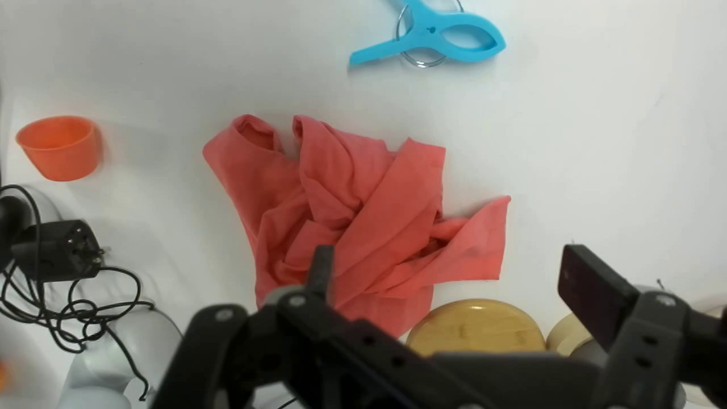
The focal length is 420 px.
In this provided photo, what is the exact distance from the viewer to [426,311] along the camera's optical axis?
44.4 cm

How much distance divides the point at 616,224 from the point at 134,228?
516 millimetres

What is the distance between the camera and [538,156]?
39.9 cm

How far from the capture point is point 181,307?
51.5 centimetres

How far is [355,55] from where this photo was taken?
0.35m

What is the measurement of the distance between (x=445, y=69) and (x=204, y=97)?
8.66 inches

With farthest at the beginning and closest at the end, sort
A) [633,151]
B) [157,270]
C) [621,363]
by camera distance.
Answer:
[157,270] > [633,151] > [621,363]

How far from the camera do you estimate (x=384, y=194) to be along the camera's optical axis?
1.178 feet

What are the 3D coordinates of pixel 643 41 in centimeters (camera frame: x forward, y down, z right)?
(34.5, -13.6, 23.1)

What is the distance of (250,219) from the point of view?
0.40m

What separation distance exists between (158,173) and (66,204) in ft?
0.39

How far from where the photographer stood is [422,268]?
374mm

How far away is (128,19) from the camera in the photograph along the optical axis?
35.5 centimetres

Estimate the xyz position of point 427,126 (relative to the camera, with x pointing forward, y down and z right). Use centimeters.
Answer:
(38.8, -7.4, 5.9)

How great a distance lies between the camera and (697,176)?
40.1cm

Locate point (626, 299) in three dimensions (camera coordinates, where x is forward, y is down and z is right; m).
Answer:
(0.123, 0.028, 0.077)

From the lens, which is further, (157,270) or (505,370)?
(157,270)

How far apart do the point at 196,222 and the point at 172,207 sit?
0.03m

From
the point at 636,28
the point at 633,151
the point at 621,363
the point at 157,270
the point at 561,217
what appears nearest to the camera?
the point at 621,363

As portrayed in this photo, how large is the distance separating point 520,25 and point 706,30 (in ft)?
0.49

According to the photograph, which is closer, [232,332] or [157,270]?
[232,332]

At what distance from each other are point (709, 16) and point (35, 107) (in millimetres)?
595

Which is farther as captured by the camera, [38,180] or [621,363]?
[38,180]
